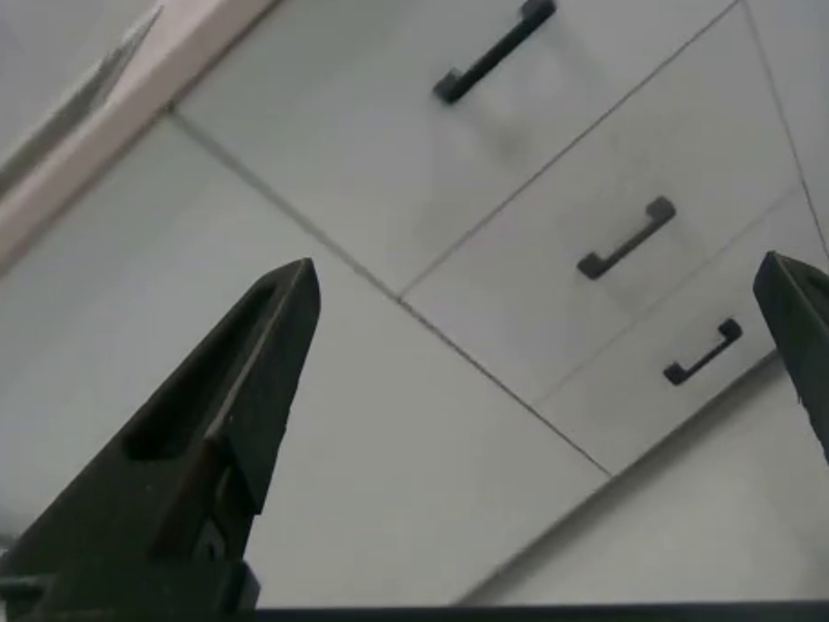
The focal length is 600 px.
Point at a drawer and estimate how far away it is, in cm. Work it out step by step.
Position in the image: (690, 144)
Edges: (470, 353), (770, 92)
Size in the image = √((770 − 470)² + (353 − 92)²) = 398 px
Real size ≈ 36.5 cm
Depth = focal length × real size / size in the image = 600 × 36.5 / 398 = 55.0 cm
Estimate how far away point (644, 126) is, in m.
0.51
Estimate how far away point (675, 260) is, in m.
0.61
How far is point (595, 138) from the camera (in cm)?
49.9
